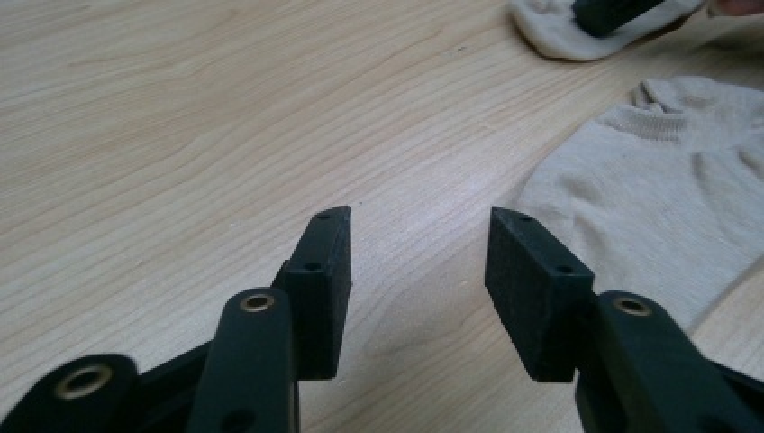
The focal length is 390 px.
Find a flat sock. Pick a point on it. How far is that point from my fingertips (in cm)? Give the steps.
Where the fingertips would meet: at (417, 239), depth ≈ 11.2 cm
Flat sock: at (658, 224), depth ≈ 16.2 cm
Forward = object depth - fingertip depth = 16.2 - 11.2 = 5.0 cm
Right of the fingertips ≈ 10.6 cm
Down from the fingertips ≈ -0.3 cm
Distance = √(forward² + right² + down²) = √(5.0² + 10.6² + (-0.3)²) = 11.7 cm
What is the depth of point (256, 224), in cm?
16.0
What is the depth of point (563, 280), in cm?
7.0
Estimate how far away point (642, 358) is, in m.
0.06
